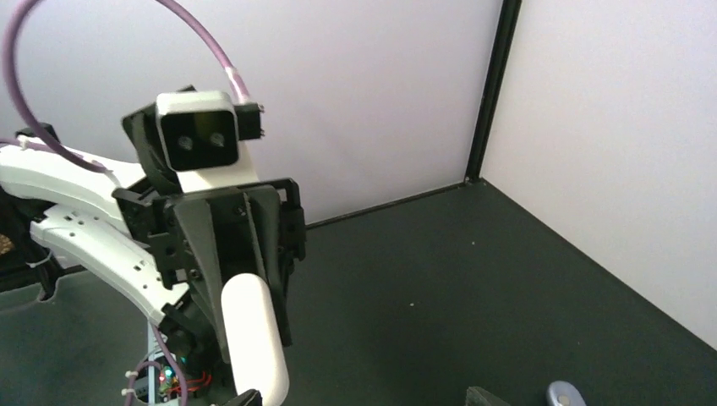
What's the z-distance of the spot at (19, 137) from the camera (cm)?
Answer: 39.2
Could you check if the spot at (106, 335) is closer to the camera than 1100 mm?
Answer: yep
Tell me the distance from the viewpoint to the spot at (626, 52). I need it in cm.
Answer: 61.8
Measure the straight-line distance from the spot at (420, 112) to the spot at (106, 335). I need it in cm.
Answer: 76.3
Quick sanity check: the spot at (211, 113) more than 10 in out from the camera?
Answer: nope
